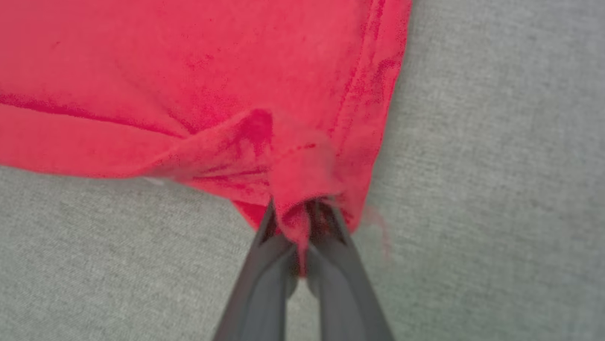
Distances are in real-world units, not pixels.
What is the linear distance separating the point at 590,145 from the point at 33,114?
237mm

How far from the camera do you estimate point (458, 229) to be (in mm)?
137

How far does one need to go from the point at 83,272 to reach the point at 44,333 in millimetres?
32

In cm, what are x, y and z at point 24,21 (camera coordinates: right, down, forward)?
(-14.4, -7.7, 18.2)

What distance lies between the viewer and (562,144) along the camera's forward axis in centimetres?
14.0

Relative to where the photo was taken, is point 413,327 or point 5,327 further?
point 5,327

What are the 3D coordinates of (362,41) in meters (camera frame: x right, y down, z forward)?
(0.025, -0.054, 0.152)

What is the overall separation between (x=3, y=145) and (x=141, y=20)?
88 mm

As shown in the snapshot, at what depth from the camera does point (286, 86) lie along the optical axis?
15.1 cm

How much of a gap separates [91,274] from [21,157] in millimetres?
65

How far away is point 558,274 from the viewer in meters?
0.130

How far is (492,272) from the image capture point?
133 millimetres

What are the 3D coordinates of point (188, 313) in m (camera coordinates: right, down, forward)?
(-0.046, 0.057, 0.146)

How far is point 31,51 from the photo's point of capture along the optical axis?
0.175 metres

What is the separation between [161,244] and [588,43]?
0.647 ft

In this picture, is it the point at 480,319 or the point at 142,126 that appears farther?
the point at 142,126

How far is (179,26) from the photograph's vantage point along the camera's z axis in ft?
0.555

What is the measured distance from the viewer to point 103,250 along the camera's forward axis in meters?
0.157

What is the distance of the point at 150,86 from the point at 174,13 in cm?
3.9

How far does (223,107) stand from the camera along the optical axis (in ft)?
0.506

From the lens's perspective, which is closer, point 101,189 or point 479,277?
point 479,277
